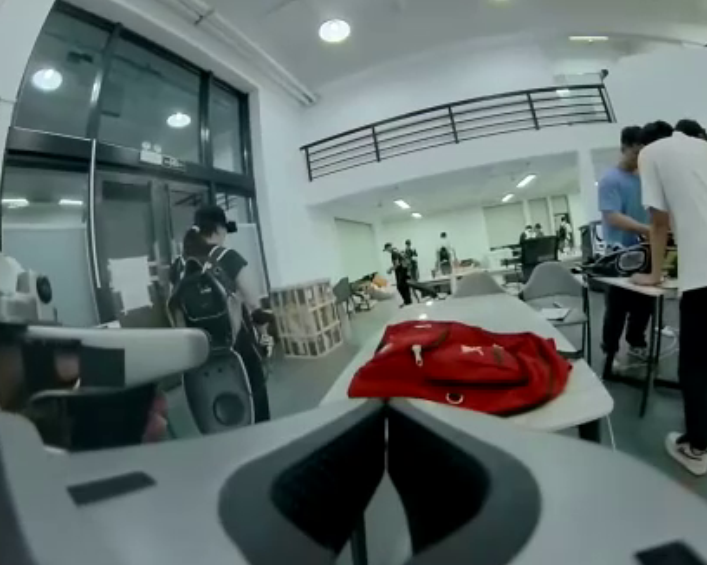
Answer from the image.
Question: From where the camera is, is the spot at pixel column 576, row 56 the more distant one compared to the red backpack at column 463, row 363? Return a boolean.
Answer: True

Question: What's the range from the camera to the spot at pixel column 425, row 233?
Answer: Approx. 5.75m

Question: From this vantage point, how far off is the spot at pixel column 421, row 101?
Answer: Approx. 3.96m

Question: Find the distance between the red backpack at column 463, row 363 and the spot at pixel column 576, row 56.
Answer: Approx. 6.01m

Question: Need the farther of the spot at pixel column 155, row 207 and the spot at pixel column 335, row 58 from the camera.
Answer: The spot at pixel column 335, row 58

